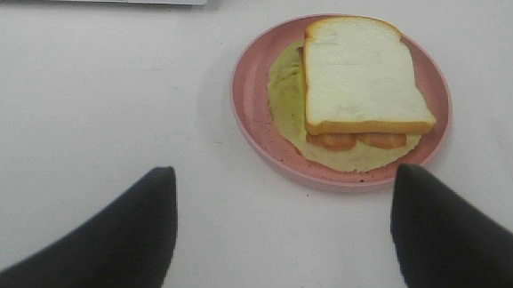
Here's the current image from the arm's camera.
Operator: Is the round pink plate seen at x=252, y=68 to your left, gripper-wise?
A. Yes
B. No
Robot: A
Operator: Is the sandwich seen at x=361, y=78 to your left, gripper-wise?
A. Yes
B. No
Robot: B
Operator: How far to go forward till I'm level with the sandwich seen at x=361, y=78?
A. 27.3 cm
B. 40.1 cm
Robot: A
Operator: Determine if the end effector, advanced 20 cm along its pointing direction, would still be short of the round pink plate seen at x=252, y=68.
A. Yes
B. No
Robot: A
